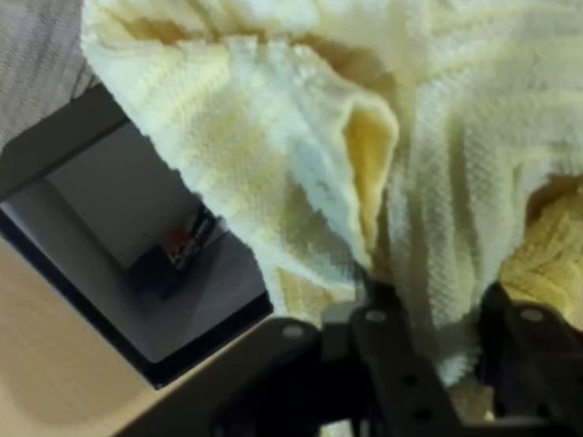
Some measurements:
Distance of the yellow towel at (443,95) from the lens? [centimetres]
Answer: 12.8 centimeters
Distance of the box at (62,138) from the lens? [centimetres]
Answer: 28.7 centimeters
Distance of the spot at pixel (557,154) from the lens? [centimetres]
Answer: 13.1 centimeters
